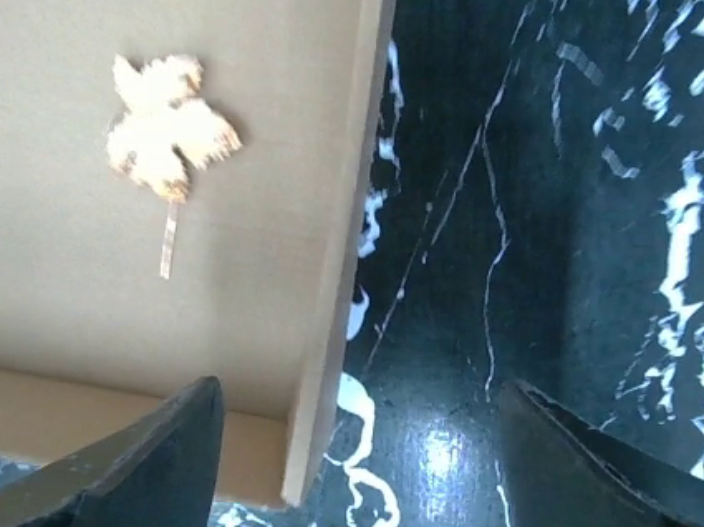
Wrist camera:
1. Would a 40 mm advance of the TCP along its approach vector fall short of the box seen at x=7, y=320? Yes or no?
Yes
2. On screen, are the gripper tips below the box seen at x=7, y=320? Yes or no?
Yes.
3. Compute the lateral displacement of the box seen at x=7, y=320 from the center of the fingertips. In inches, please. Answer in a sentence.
The lateral offset of the box seen at x=7, y=320 from the gripper fingertips is 5.2 in to the left.
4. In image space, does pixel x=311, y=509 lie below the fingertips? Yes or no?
Yes.
